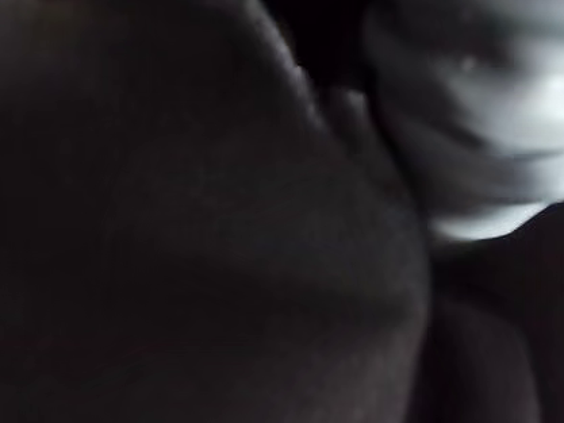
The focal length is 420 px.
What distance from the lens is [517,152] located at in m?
0.071

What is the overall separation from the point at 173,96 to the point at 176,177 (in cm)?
1.6

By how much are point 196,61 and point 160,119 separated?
13 mm

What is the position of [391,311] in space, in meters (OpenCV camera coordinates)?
(0.018, 0.017, 0.070)

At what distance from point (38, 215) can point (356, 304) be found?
49mm

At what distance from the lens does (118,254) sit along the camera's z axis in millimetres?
63

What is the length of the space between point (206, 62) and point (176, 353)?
0.168 ft

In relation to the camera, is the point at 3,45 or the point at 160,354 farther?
the point at 3,45

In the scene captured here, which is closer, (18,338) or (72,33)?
(18,338)

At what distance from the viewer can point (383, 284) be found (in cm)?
7.0

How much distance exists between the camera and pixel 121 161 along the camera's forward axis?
6.8 centimetres

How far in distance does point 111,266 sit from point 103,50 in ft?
0.129

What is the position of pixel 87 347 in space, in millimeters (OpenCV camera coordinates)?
(-23, 16, 48)

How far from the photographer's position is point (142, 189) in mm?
66

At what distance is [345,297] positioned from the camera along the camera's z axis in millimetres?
63

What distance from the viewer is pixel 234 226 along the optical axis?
0.221 ft

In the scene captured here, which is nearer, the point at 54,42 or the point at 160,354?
the point at 160,354

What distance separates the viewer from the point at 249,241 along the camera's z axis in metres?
0.066

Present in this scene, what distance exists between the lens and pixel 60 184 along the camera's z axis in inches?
2.49

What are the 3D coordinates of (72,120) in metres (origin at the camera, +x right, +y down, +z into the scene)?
(-0.034, -0.014, 0.068)
